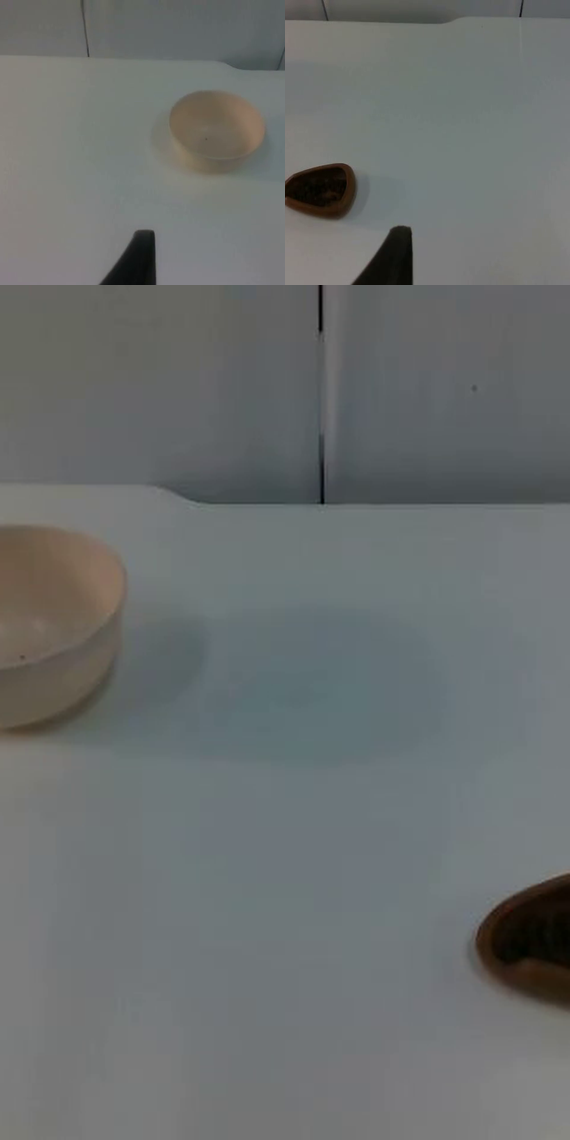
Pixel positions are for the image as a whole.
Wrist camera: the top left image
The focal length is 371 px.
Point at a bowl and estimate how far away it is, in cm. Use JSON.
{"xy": [216, 130], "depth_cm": 63.4}
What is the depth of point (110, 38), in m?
0.718
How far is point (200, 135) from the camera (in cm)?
62.9
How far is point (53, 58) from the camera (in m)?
0.742
